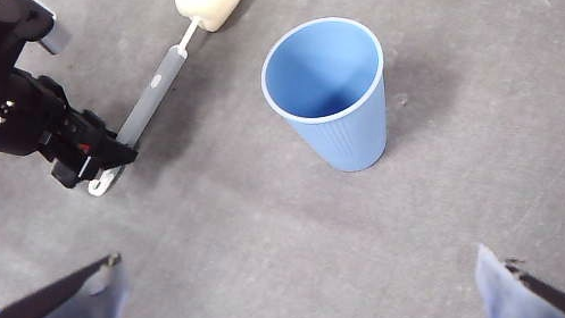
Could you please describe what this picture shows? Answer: A blue cup stands on a grey surface while a black robotic gripper on the left holds a grey-handled tool with a cream-coloured end, and the blurry tips of another gripper appear at the bottom.
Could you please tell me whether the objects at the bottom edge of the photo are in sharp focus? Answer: No, the objects at the bottom edge look blurry.
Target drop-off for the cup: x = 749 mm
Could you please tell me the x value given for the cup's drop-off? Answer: The x value given is 749 mm.
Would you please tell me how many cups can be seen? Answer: There is one cup.
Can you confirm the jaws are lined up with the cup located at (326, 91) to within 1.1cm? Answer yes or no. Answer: No.
